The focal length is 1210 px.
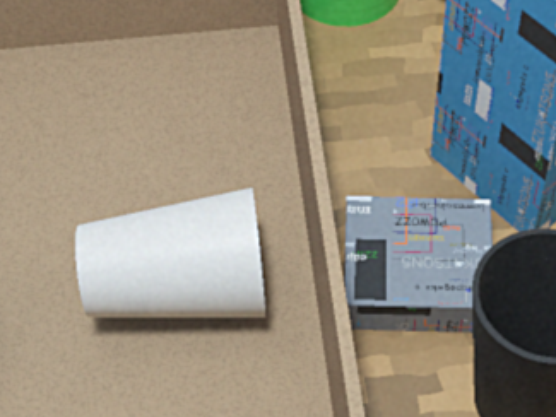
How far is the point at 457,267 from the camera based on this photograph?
672mm

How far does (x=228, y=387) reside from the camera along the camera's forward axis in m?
0.663

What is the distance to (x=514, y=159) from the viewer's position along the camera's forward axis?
67.8 centimetres

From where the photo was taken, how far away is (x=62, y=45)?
0.817 m
